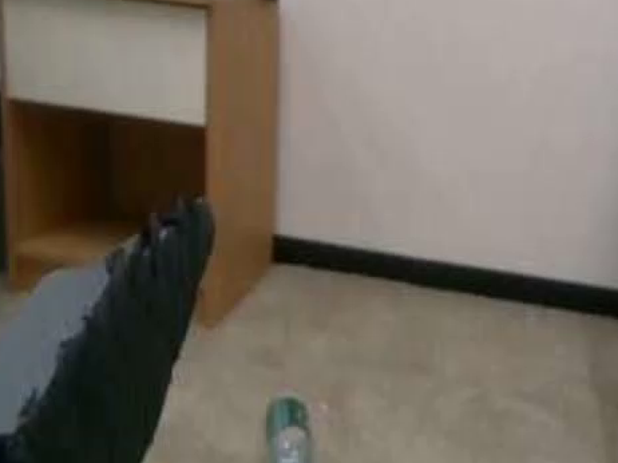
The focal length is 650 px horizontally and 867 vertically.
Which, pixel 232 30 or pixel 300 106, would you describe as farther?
pixel 300 106

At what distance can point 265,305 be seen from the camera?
51.65 inches

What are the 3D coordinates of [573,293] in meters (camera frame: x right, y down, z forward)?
(0.567, 0.101, 1.323)

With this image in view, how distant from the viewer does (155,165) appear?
5.052ft

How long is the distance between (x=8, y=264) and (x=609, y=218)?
3.849 ft

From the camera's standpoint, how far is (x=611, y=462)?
2.886ft

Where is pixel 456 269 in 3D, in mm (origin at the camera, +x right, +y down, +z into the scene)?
(326, 63, 1395)

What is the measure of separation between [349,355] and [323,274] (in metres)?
0.322

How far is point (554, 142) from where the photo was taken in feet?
4.228

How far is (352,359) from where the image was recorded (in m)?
1.130

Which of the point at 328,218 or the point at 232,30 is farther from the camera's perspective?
the point at 328,218

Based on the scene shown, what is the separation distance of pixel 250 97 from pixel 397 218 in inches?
14.58

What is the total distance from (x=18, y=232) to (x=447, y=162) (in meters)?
0.831

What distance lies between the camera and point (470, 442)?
926 mm

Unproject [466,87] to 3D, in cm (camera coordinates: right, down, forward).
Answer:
(33.1, -22.8, 132.9)

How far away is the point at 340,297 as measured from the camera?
136.1 cm

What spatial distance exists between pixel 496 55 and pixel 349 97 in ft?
1.057

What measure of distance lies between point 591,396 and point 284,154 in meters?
0.770

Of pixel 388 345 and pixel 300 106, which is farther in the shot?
pixel 300 106

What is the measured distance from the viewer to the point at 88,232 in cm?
140.8

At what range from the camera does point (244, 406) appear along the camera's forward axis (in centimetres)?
100.5
